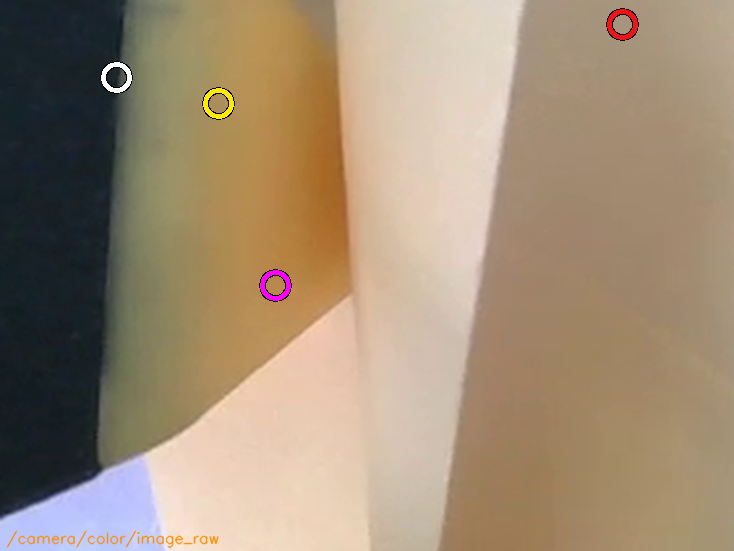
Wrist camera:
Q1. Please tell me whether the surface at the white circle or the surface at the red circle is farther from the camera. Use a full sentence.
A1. When the surface at the white circle and the surface at the red circle are compared by camera distance, the farther is the surface at the red circle.

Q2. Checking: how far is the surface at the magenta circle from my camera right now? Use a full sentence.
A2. The depth of the surface at the magenta circle is 73 mm.

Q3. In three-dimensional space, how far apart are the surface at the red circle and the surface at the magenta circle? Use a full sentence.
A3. The distance separating the surface at the red circle and the surface at the magenta circle is roughly 39 mm.

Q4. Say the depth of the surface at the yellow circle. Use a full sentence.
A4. The surface at the yellow circle has a depth from the camera of 64 mm.

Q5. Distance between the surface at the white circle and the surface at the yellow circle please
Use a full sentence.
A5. The distance of the surface at the white circle from the surface at the yellow circle is about 8 mm.

